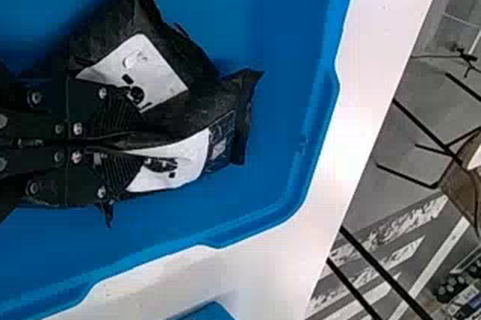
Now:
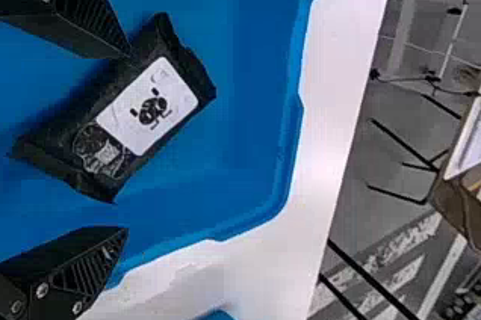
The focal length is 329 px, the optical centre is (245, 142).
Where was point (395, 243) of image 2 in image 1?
[397, 223]
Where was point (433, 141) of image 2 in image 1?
[453, 124]
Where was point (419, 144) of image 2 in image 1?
[437, 126]
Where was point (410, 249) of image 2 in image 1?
[412, 230]
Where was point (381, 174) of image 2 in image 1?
[393, 154]
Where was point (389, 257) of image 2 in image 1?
[390, 236]
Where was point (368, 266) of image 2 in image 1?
[367, 243]
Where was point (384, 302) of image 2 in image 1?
[379, 278]
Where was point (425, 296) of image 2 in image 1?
[420, 274]
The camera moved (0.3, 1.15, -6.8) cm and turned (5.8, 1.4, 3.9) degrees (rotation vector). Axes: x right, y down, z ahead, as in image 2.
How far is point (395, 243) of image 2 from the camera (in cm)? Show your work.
Same point in image 1: (397, 223)
Lens distortion: small
Without the rotation = (397, 223) rotated by (-5.8, -1.4, -3.9) degrees = (398, 248)
Shift in y = 248 - 243 = 5 px, too small to triangulate
Estimated depth: about 310.3 cm
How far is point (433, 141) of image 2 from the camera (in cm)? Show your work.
Same point in image 1: (453, 124)
Lens distortion: small
Without the rotation = (453, 124) rotated by (-5.8, -1.4, -3.9) degrees = (441, 144)
Shift in x = 441 - 433 = 8 px, too small to triangulate
Estimated depth: about 254.0 cm
